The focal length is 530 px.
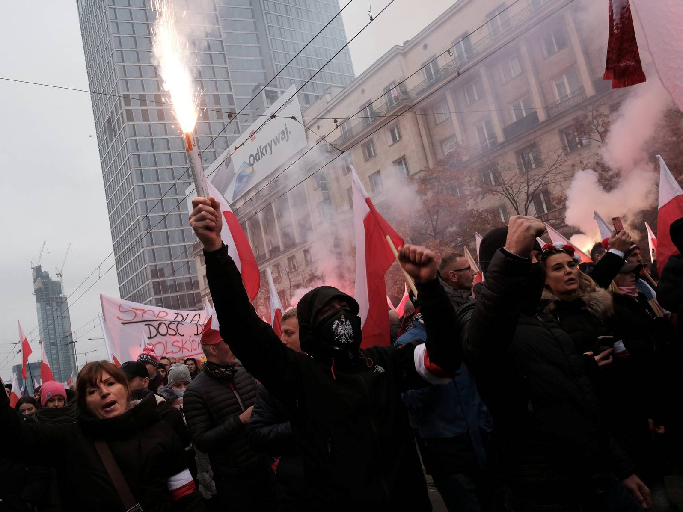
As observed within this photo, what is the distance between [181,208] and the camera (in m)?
70.9

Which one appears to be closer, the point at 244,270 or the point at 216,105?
the point at 244,270

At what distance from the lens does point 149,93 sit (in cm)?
6438

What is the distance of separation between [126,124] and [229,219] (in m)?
68.4

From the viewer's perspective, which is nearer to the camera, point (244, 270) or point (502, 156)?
point (244, 270)

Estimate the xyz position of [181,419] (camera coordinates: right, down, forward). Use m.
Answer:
(-1.29, 1.31, 4.22)

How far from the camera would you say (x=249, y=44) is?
223ft

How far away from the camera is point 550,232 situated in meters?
9.22

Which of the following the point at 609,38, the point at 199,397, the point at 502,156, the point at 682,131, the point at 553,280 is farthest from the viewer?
the point at 502,156

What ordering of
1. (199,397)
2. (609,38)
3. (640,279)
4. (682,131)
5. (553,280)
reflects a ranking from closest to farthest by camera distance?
(553,280), (199,397), (609,38), (640,279), (682,131)

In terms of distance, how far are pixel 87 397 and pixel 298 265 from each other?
36.3 metres

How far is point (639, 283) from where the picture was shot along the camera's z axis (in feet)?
19.8

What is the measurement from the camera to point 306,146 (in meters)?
32.4

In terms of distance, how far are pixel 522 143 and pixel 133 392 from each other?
22.1 metres

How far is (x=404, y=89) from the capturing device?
30.5 meters

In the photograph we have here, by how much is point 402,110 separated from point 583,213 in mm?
12381

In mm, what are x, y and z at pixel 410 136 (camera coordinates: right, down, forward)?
(3666, -6369, 28813)

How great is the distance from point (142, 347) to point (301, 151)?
23.5 m

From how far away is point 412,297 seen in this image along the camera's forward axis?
321 cm

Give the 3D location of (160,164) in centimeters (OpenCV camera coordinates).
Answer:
(-2354, -1197, 6867)

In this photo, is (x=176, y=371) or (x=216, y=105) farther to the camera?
(x=216, y=105)

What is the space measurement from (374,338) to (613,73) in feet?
11.0

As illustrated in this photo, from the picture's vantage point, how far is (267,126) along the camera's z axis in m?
32.9
